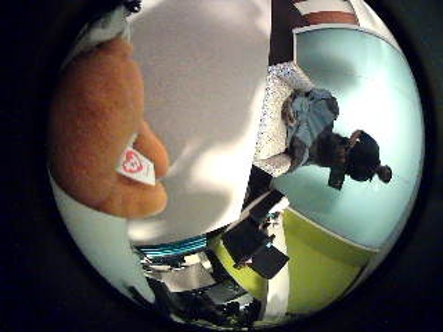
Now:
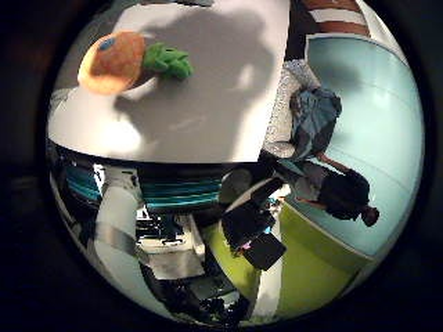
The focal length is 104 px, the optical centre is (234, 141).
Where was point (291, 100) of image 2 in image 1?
[282, 110]
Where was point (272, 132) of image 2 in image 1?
[262, 148]
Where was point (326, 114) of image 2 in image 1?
[322, 118]
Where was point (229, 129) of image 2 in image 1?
[194, 215]
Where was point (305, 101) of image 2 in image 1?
[298, 109]
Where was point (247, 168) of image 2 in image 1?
hidden
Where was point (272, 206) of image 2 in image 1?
[271, 219]
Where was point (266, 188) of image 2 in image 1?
[264, 204]
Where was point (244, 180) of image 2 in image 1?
hidden
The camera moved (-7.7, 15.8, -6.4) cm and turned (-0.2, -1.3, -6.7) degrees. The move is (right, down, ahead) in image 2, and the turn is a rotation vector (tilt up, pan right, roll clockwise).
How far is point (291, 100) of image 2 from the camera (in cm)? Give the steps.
In image 1: (282, 110)
Lens distortion: too large to triangulate
Estimated depth ≈ 82.3 cm
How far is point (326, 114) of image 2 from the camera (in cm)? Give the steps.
In image 1: (322, 118)
Lens distortion: too large to triangulate
Estimated depth ≈ 83.3 cm
